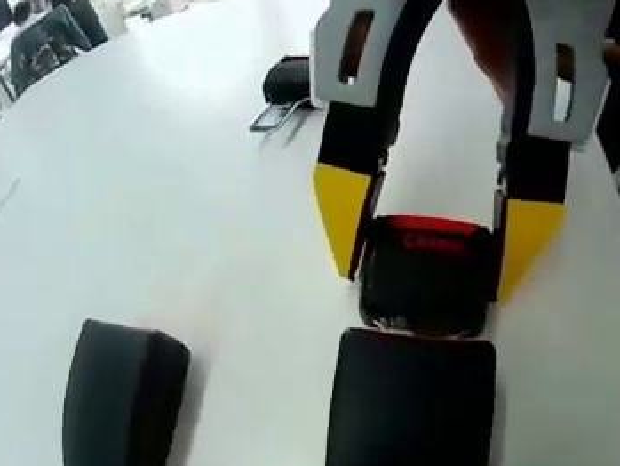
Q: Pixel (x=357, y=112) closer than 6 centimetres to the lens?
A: No
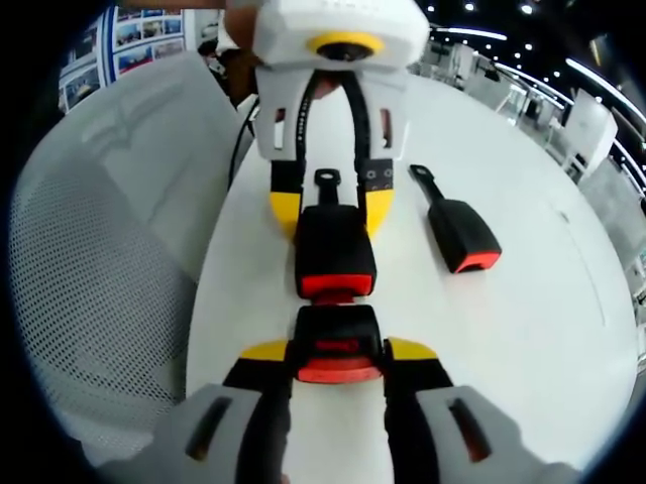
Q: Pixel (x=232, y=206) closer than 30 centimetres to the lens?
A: Yes
